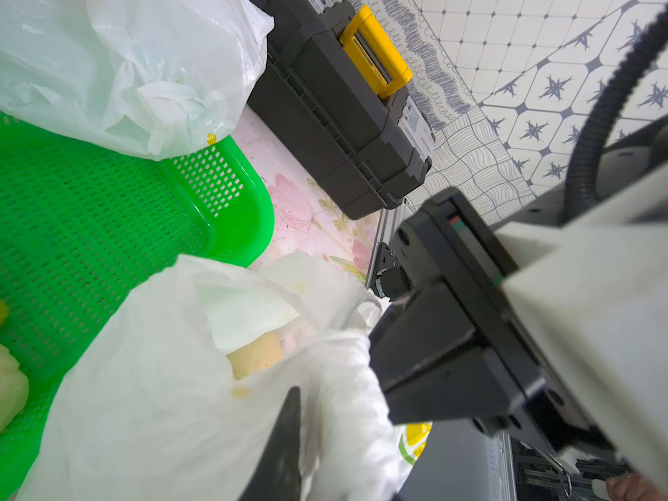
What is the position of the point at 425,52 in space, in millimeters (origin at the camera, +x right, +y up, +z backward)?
(179, 366, -555)

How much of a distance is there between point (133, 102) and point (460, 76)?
0.58 m

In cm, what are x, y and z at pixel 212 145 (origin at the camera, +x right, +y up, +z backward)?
(-14.3, 11.6, -32.0)

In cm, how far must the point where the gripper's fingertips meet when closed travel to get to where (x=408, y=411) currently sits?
3.4

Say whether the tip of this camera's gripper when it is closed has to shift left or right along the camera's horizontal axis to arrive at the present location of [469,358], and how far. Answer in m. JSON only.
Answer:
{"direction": "right", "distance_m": 0.052}

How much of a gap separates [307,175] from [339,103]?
14.8 cm

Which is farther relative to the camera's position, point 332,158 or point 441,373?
point 332,158

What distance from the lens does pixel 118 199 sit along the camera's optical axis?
0.999ft

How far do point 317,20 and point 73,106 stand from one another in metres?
0.32

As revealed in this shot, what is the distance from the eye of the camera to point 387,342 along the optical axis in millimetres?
111

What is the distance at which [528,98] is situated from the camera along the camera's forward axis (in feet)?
1.87

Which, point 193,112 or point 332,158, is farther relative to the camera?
point 332,158

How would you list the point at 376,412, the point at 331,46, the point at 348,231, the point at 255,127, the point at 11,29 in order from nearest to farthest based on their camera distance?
the point at 376,412 → the point at 11,29 → the point at 331,46 → the point at 255,127 → the point at 348,231

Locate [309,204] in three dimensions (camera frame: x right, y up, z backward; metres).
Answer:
(-0.048, 0.082, -0.529)

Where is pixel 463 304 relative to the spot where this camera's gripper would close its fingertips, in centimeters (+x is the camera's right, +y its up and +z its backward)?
(5.2, 3.0, -0.9)

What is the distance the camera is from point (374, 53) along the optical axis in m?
0.44

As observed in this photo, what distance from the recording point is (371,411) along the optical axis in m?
0.08

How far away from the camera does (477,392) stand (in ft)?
0.33

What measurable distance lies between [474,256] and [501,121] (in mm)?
639

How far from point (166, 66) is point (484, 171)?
687 mm

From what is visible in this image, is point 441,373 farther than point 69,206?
No

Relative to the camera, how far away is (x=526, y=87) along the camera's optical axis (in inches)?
21.91

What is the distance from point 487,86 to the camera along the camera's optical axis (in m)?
0.57

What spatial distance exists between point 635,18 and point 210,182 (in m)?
0.69

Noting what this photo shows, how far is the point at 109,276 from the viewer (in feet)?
0.91

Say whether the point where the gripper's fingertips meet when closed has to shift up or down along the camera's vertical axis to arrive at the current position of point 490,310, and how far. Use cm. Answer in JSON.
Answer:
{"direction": "up", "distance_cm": 2.8}

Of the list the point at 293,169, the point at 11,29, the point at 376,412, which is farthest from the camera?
the point at 293,169
